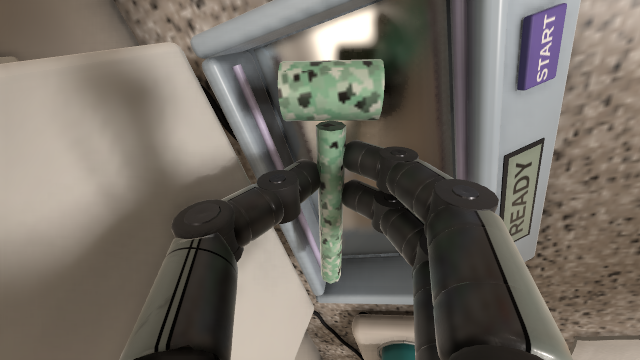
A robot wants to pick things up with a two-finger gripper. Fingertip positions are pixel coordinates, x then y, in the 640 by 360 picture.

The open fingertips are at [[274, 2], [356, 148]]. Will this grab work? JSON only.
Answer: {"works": true}

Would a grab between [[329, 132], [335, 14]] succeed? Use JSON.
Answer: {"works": true}

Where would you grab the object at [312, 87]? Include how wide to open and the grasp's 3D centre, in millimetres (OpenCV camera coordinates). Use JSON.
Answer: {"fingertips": [[337, 126], [340, 26]], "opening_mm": 44, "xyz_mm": [9, -47, 114]}

